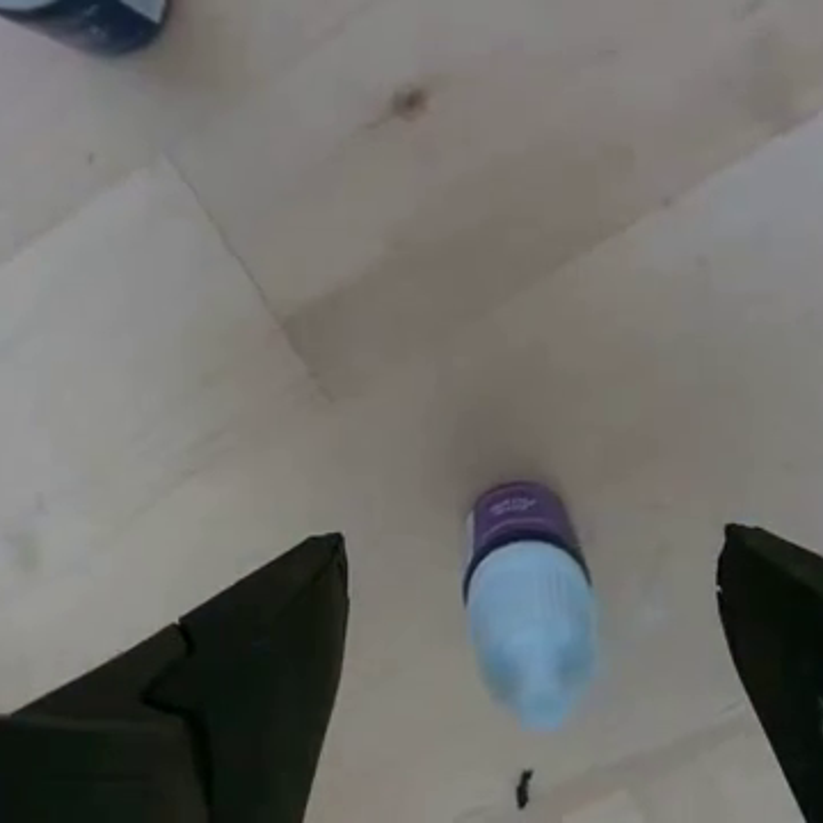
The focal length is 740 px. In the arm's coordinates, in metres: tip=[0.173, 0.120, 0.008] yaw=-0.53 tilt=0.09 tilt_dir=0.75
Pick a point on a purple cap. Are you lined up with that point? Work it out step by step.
Purple cap: at (524, 600)
Where the gripper would land: (527, 548)
Error right in the image ≈ -0.001 m
Error up in the image ≈ 0.000 m
Image right, in the arm's axes = (cos(yaw), sin(yaw)) = (cos(-0.53), sin(-0.53)) = (0.863, -0.506)
Image up, in the arm's axes = (-sin(yaw), cos(yaw)) = (0.506, 0.863)
Move = error right * image right + error up * image up = -0.001 * (0.863, -0.506) + 0.000 * (0.506, 0.863) = (-0.001, 0.001) m
Goal = tip + move = (0.173, 0.120) + (-0.001, 0.001) = (0.172, 0.121) m
Distance to move = sqrt((-0.001)^2 + 0.001^2) = 0.001 m
Lined up (within 0.02 m)? 0.001 < 0.02, so yes
